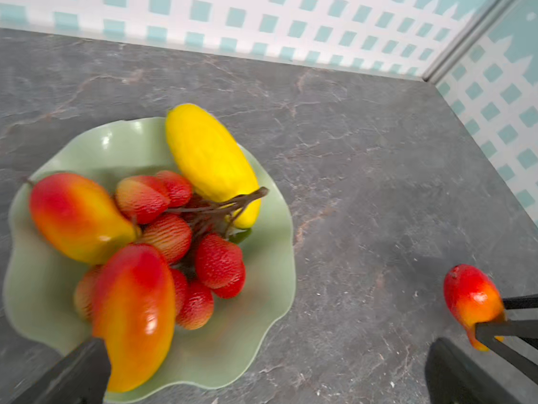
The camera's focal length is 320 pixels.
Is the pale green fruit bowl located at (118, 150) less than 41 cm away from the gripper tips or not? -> Yes.
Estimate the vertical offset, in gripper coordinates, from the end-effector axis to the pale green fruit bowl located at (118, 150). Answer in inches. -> Down by 1.1 in.
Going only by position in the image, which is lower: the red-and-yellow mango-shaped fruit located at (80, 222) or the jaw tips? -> The jaw tips.
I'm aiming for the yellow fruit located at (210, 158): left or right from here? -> Left.
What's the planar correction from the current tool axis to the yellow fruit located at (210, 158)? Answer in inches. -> Left by 1.8 in, down by 1.0 in.
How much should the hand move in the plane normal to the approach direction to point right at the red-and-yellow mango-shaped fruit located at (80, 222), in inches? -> Left by 4.9 in, down by 1.5 in.
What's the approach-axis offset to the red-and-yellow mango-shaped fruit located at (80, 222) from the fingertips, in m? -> 0.123 m.
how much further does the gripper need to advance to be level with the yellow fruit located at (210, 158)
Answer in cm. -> 19.6 cm.
